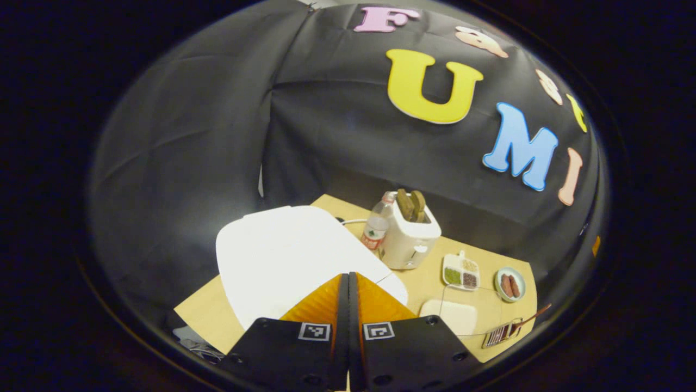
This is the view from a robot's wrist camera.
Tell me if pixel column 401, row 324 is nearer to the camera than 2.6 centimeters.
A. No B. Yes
A.
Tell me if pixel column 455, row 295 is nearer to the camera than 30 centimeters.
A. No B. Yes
A.
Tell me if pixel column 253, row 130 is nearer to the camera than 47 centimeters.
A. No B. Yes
A.
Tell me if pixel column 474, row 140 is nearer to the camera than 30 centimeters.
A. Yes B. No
B.
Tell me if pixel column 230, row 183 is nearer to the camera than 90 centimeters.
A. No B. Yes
B.
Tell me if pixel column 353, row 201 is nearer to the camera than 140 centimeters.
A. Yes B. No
A.
